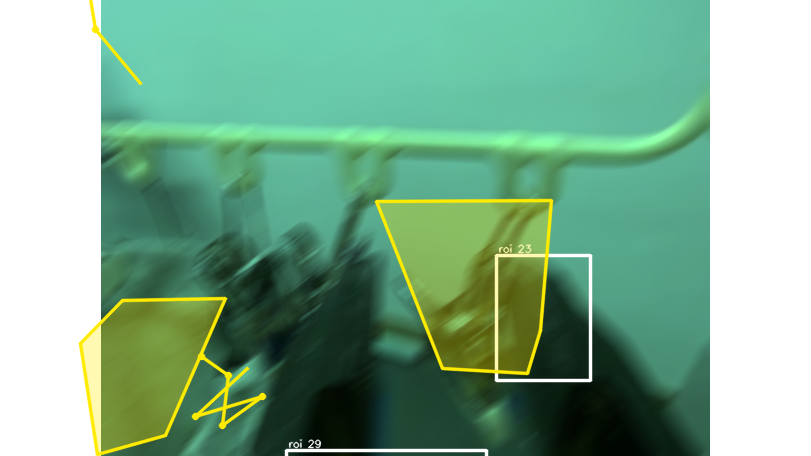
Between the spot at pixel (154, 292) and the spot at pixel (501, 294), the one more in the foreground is the spot at pixel (501, 294).
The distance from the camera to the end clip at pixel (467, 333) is 9.6 centimeters.
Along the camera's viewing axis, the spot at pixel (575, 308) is 7.2 centimeters out.
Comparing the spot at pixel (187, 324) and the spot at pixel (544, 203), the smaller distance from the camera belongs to the spot at pixel (544, 203).
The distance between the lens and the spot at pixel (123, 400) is 15.0 centimeters.
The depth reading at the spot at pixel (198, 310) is 16.6 centimeters.
